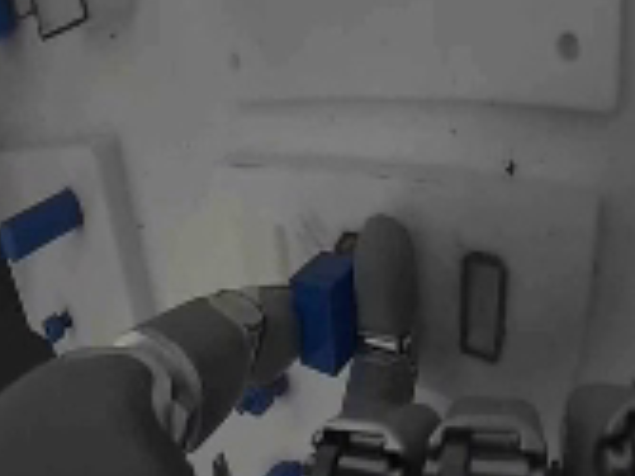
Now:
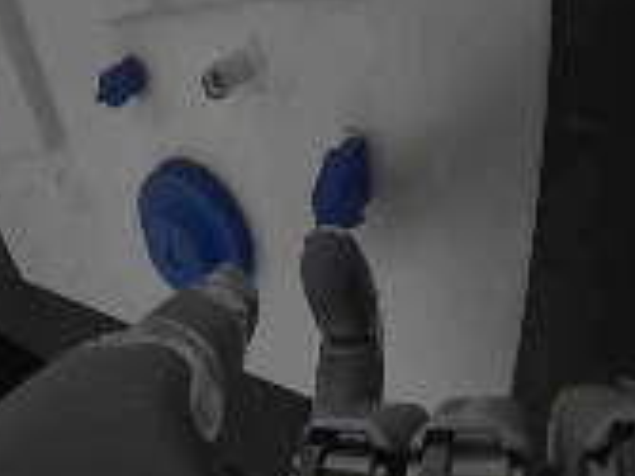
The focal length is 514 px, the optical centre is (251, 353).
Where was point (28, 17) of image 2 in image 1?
[155, 269]
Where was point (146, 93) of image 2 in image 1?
[287, 405]
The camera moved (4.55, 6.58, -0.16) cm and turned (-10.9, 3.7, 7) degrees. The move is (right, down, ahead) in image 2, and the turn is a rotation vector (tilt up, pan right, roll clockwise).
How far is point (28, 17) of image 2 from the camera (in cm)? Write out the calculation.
Same point in image 1: (155, 269)
Lens distortion: too large to triangulate
Depth ≈ 22.0 cm
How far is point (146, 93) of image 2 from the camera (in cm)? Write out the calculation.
Same point in image 1: (287, 405)
Lens distortion: too large to triangulate
Depth ≈ 20.7 cm
